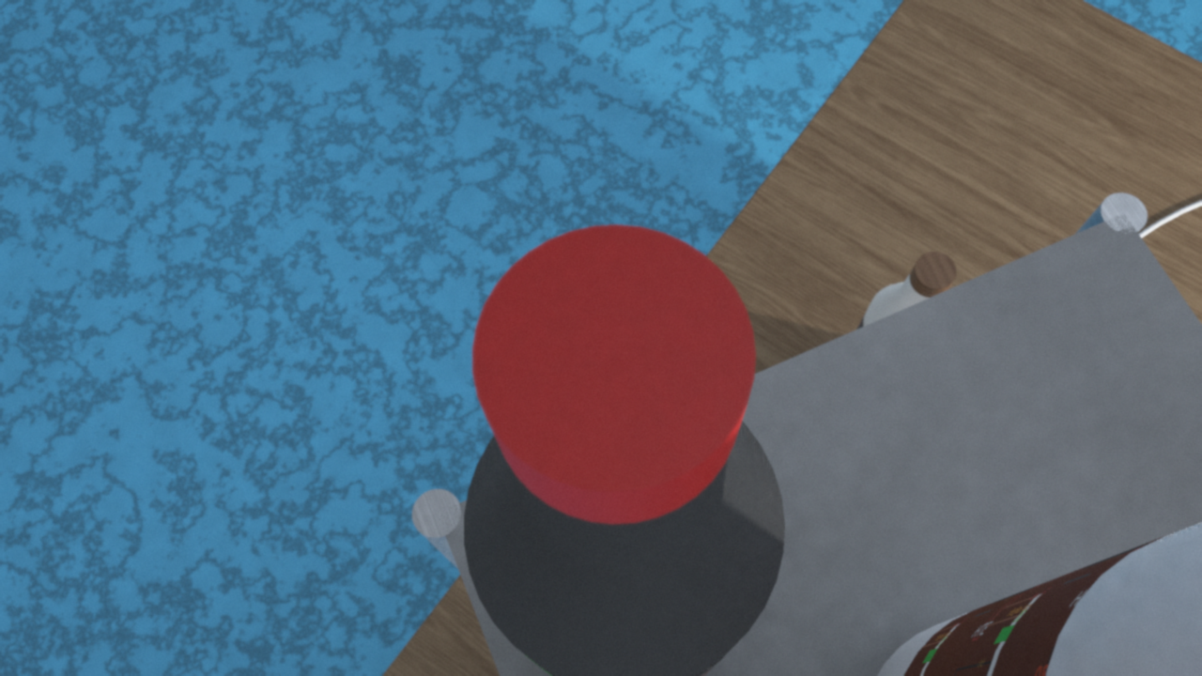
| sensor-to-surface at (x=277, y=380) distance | 197.0 centimetres |
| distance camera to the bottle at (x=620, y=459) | 10.9 centimetres |
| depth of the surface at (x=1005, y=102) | 109.8 centimetres |
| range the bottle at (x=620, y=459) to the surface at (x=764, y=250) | 95.8 centimetres |
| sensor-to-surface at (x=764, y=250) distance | 104.9 centimetres |
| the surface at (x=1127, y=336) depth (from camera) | 35.5 centimetres |
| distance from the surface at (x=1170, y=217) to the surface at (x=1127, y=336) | 79.3 centimetres |
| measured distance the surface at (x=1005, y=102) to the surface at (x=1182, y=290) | 25.2 centimetres |
